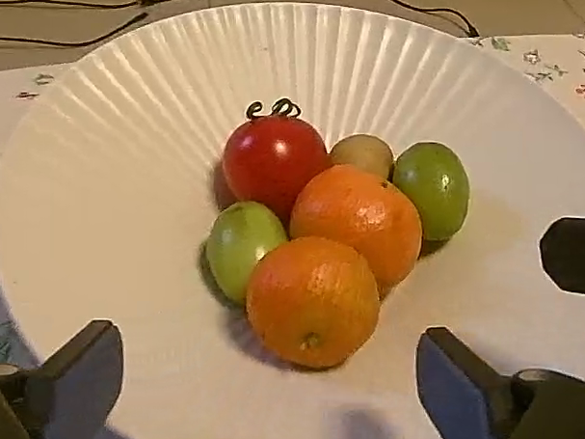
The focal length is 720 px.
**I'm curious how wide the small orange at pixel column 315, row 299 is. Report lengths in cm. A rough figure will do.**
4

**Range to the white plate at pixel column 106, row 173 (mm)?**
240

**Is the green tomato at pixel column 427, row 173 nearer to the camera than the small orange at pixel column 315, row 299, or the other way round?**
small orange

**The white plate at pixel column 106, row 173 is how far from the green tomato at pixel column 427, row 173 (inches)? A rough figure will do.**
4

